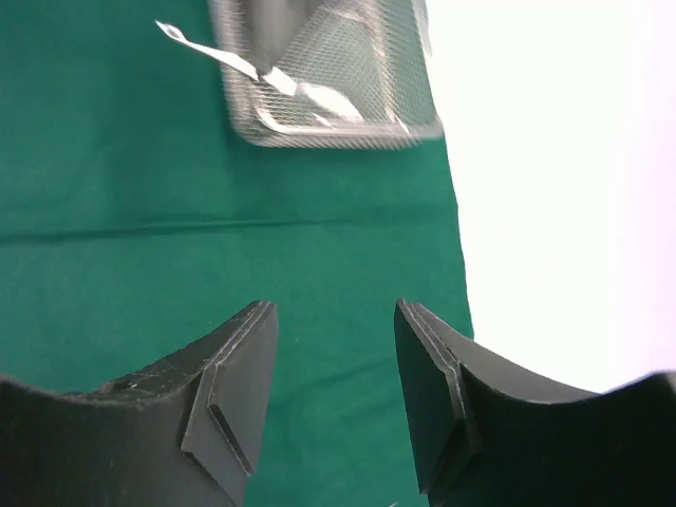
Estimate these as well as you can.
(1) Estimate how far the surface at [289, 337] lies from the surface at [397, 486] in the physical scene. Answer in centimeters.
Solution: Approximately 22.8 centimeters
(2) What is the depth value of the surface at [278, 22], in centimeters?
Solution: Approximately 19.7 centimeters
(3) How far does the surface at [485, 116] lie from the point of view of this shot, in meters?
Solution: Approximately 0.671 meters
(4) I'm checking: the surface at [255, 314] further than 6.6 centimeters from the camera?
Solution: Yes
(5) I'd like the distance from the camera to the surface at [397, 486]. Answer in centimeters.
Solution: Approximately 48.2 centimeters
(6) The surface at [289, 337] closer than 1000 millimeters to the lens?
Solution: Yes
